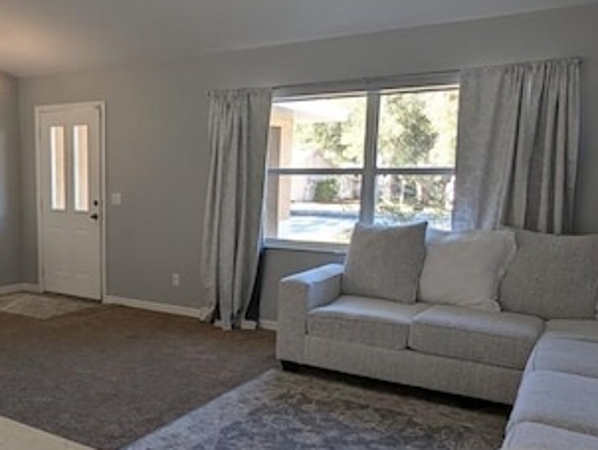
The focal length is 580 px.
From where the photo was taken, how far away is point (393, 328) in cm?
352

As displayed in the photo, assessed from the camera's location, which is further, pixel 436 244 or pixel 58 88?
pixel 58 88

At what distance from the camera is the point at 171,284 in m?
5.32

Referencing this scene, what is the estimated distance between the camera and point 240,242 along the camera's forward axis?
193 inches

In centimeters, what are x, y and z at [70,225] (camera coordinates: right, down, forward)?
(-241, -1, 574)

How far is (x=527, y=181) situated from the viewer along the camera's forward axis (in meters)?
4.16

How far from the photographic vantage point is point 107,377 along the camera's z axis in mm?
3456

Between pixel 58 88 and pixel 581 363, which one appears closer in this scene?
pixel 581 363

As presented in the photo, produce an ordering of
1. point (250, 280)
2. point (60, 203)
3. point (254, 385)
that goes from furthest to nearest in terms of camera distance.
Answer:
1. point (60, 203)
2. point (250, 280)
3. point (254, 385)

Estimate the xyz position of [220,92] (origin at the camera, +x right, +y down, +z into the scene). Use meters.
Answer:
(-0.70, -1.13, 4.99)

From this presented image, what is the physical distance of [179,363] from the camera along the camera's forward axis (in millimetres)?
3841

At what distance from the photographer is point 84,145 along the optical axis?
223 inches

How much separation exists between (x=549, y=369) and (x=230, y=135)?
3.08 metres

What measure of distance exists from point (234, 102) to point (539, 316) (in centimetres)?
274

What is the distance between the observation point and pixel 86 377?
3420mm

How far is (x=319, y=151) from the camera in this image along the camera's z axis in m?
4.87

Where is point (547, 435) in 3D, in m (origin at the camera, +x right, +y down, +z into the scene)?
(0.73, 0.65, 1.94)

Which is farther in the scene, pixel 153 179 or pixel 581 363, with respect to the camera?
pixel 153 179

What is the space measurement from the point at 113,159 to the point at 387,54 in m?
2.65

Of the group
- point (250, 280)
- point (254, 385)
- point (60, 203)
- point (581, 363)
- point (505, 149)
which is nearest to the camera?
point (581, 363)

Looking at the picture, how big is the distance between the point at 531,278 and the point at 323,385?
137cm

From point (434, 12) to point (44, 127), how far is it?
3.88 metres

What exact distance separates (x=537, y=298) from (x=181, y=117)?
314 centimetres
